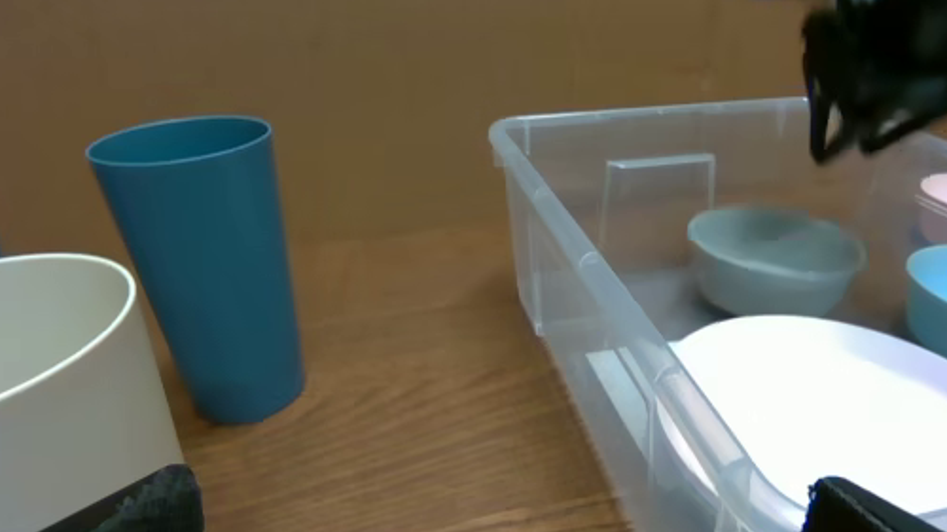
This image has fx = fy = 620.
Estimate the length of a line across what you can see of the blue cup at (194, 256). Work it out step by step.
True size ~ 17.9 cm
Opposite edges: (175, 119), (218, 421)
Apparent size = sqrt((218 - 175)**2 + (421 - 119)**2) = 305 px
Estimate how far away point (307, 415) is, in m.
0.376
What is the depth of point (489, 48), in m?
0.567
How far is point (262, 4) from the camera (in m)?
0.506
